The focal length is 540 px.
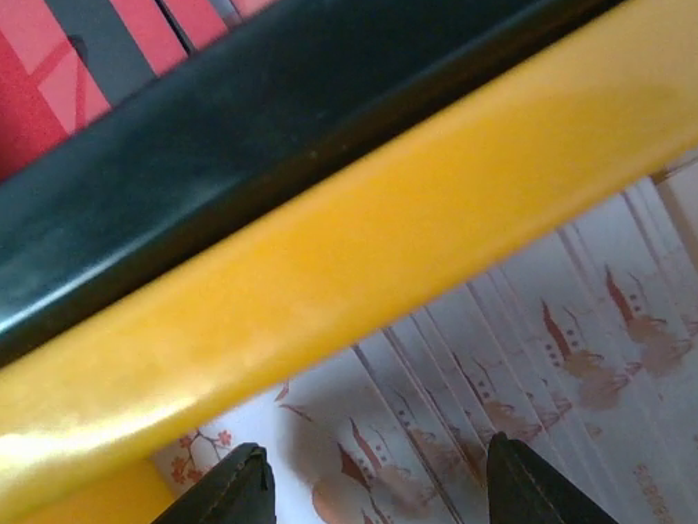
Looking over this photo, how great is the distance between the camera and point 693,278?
93 mm

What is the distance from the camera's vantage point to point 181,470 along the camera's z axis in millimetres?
106

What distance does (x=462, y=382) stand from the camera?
0.326ft

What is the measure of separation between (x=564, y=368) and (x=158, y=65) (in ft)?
0.32

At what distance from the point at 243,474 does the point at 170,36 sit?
0.268 ft

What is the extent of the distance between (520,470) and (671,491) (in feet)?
0.14

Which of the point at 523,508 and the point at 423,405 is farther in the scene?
the point at 423,405

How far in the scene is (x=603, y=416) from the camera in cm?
9.7

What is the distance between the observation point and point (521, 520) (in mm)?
76

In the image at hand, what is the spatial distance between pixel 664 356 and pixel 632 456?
20 mm

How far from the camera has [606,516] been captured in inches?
2.44

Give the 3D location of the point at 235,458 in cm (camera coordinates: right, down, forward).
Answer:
(-1.8, 3.1, 8.4)

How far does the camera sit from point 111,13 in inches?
4.25

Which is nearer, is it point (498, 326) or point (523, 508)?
point (523, 508)

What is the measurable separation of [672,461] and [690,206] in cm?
4.7

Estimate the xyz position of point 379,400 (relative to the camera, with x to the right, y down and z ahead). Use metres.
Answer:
(0.006, 0.026, 0.101)

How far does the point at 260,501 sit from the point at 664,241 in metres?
0.08

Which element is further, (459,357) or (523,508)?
(459,357)

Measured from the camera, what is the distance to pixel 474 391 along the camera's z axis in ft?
0.33

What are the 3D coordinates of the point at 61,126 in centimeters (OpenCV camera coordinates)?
(-5.7, -2.7, 11.1)

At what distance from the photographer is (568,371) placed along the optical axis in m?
0.10
